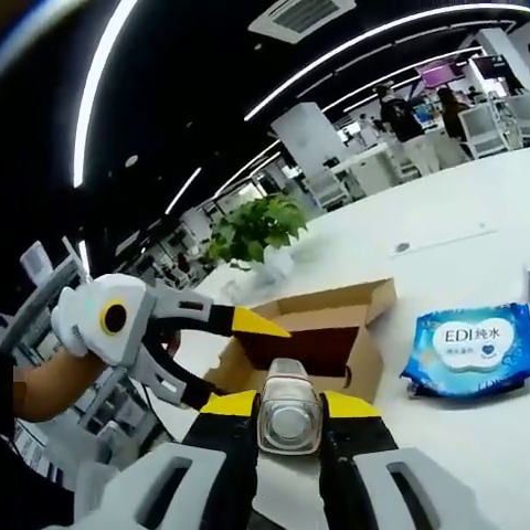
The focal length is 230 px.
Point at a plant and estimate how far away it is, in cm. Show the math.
Location: (263, 223)
Edges: (213, 260), (295, 204)
Span in the image = √((295 - 213)² + (260 - 204)²) = 99 px
True span ≈ 34.1 cm
Depth = focal length × true span / span in the image = 230 × 34.1 / 99 = 79.2 cm
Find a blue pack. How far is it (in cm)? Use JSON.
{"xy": [469, 352], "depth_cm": 20.2}
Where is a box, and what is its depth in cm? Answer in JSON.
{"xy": [331, 341], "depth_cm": 32.4}
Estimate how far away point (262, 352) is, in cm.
44.6
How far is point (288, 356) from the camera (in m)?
0.406
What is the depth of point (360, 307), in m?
0.428
